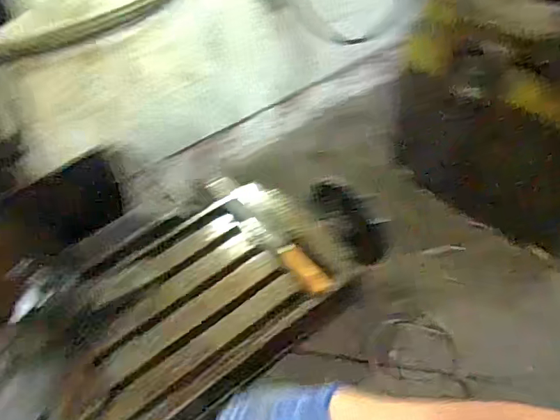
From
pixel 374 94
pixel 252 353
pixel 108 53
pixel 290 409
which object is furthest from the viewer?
pixel 374 94

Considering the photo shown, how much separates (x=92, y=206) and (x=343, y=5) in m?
1.441

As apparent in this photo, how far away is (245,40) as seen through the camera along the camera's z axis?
1.868m

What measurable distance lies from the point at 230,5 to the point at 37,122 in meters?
0.790

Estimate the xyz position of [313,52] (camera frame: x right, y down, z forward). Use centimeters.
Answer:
(13.3, -62.3, 194.1)

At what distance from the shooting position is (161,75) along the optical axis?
69.73 inches

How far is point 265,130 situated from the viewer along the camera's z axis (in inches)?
78.13

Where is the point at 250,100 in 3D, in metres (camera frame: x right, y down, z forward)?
(-0.123, -0.447, 1.992)

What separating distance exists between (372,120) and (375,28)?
382 millimetres

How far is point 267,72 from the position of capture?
6.414ft

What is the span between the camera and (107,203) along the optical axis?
0.711m

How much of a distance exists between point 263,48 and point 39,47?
2.683 ft

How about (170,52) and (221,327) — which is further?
(170,52)

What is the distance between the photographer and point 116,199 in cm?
72.1

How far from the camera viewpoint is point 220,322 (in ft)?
1.940

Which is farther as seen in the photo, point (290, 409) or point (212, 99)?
point (212, 99)

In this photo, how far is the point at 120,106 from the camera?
1.723 metres

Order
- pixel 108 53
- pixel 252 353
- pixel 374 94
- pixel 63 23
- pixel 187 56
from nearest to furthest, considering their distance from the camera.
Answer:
pixel 252 353, pixel 63 23, pixel 108 53, pixel 187 56, pixel 374 94

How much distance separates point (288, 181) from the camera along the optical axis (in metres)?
2.029

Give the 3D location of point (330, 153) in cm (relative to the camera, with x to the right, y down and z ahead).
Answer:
(21.5, -24.0, 207.3)

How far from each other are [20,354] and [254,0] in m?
1.581

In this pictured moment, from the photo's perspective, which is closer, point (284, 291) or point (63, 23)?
point (284, 291)

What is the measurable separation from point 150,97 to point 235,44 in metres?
0.384
